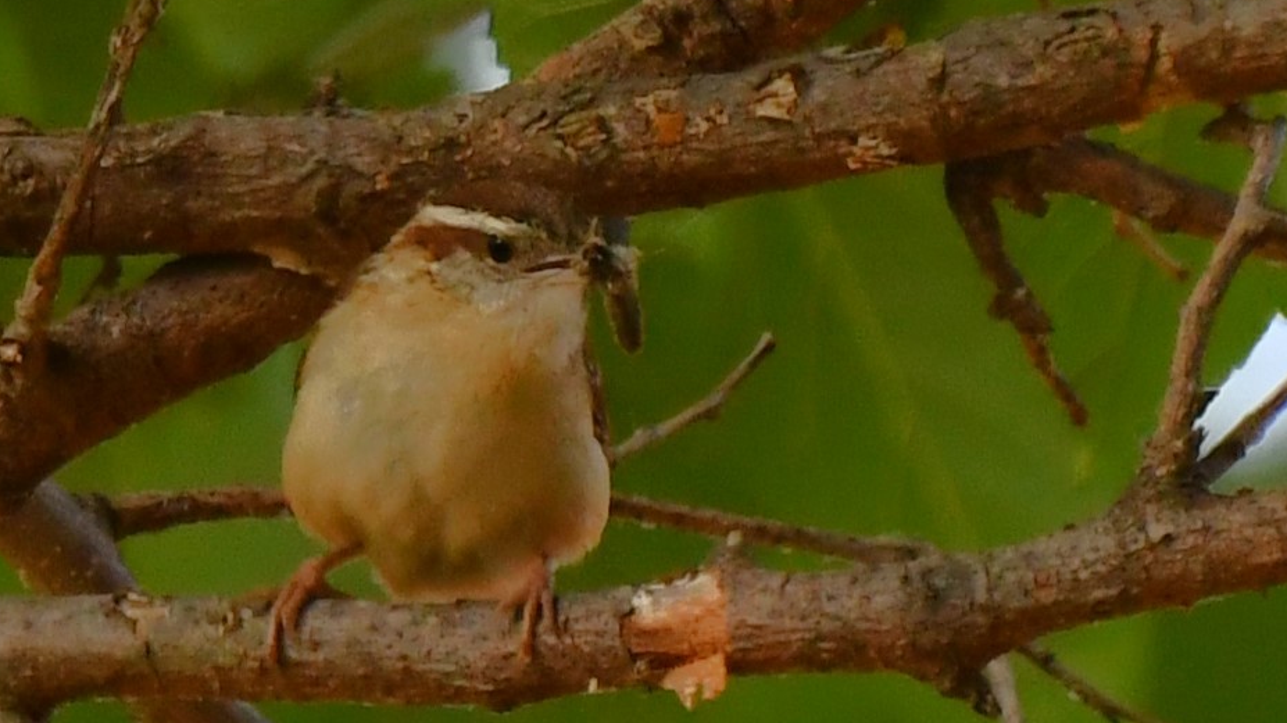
Query: Determine whether the bird is narrower than 4.9 in. Return a boolean.
Result: true
Query: Determine whether the insect in beak is narrower than 0.7 in. Return a boolean.
Result: true
Query: Please report the distance between the lens and the insect in beak.
Result: about 20.6 in
Query: Can you estimate how long the insect in beak is?
Result: about 1.0 in
Query: what is distance between the insect in beak at [617, 282] and the bird at [458, 410]
Result: about 1.6 in
